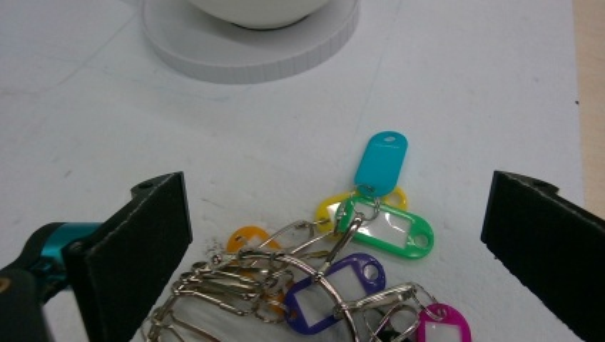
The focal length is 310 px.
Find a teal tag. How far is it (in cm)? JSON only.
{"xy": [381, 163], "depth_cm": 16.2}
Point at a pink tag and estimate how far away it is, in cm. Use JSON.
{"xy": [443, 324], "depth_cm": 12.6}
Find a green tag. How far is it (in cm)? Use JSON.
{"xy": [388, 228], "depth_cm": 14.8}
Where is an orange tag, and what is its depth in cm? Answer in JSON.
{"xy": [246, 238], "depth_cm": 14.7}
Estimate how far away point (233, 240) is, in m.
0.147
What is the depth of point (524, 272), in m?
0.079
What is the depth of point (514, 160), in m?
0.172
